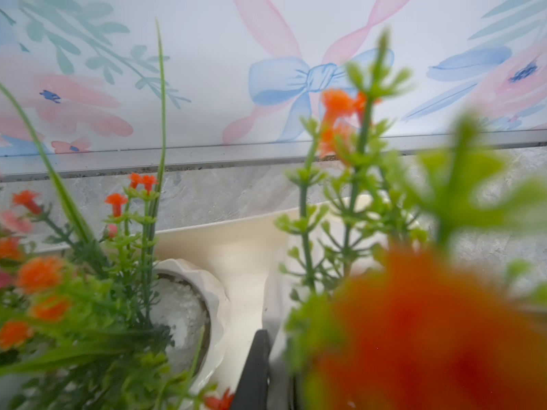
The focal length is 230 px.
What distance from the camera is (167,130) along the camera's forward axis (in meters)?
0.257

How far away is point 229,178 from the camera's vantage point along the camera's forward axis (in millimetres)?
262

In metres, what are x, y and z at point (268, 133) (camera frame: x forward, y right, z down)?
(0.285, -0.005, -0.082)

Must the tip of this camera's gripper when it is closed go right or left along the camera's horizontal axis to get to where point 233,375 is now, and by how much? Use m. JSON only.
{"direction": "left", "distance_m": 0.036}

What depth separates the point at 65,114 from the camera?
220 mm

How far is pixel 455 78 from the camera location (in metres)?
0.249

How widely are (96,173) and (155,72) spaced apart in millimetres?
127

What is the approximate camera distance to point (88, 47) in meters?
0.173

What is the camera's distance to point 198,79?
208 mm

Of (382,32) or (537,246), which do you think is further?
(537,246)

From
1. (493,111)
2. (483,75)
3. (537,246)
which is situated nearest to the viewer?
(483,75)

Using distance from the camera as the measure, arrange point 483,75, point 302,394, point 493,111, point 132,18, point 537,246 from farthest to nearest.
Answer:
1. point 493,111
2. point 537,246
3. point 483,75
4. point 132,18
5. point 302,394

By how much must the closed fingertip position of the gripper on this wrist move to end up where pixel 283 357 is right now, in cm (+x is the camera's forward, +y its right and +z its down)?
(-2.6, 0.0, -0.9)

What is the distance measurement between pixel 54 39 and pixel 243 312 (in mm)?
238

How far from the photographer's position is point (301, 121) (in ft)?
0.870

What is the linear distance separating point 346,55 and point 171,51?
0.148 metres

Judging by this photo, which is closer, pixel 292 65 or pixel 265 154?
pixel 292 65

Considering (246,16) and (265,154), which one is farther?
(265,154)

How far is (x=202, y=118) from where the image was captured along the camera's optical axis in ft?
0.815

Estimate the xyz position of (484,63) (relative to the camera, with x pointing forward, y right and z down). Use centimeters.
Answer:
(23.7, 22.3, -14.0)

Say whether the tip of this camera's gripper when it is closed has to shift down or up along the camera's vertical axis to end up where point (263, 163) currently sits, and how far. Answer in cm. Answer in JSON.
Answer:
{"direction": "up", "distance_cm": 9.9}

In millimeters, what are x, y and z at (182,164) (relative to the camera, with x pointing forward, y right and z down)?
(266, -104, -43)

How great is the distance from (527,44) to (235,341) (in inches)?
15.33

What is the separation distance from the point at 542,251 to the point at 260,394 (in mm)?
413

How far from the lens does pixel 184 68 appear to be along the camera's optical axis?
0.198 meters

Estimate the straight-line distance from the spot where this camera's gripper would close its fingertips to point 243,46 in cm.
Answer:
19.7

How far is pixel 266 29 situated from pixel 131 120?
15.6 cm
